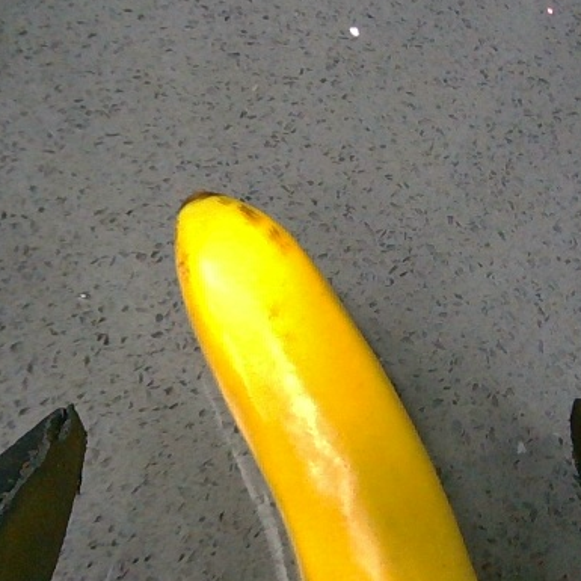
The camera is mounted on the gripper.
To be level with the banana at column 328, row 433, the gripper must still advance 1.6cm.
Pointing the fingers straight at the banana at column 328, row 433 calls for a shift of 0.6cm right and 1.8cm down.
